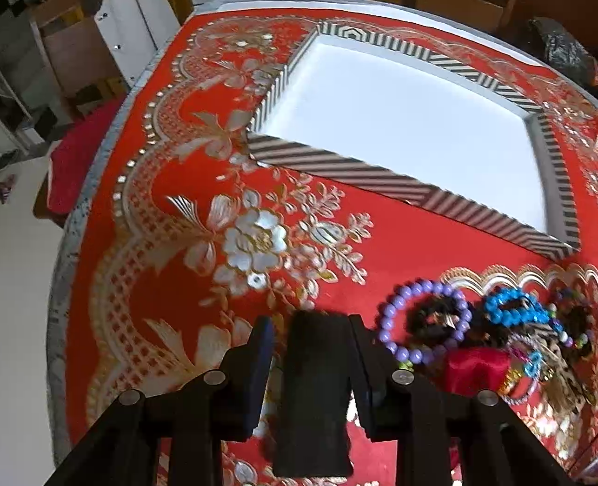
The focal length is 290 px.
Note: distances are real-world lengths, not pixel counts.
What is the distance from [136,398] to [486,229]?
10.44 inches

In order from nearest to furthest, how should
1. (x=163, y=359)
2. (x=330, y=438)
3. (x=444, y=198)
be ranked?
(x=330, y=438)
(x=163, y=359)
(x=444, y=198)

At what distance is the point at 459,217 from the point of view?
213mm

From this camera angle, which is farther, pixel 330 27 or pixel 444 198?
pixel 330 27

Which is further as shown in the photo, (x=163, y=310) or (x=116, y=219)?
(x=116, y=219)

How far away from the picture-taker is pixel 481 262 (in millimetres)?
208

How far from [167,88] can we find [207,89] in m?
0.056

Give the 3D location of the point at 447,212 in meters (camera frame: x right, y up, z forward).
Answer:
(0.123, 0.026, 0.214)

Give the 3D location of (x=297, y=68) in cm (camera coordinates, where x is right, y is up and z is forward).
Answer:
(-0.4, 19.6, 27.8)

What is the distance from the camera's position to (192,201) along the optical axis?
0.730ft

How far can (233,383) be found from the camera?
0.253ft

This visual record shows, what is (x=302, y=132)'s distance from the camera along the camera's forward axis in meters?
0.249

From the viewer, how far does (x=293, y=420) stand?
0.142 m

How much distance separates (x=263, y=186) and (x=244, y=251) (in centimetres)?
5.7

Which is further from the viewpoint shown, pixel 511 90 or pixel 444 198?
pixel 511 90

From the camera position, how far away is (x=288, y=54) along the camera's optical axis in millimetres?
306

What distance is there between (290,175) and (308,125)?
0.060 metres

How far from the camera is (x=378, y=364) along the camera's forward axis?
0.084m

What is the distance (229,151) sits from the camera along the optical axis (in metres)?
0.242

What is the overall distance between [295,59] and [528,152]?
302mm

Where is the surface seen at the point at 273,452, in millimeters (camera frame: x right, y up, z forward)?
(-19, -140, 154)

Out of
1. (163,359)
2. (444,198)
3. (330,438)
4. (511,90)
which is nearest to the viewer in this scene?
(330,438)
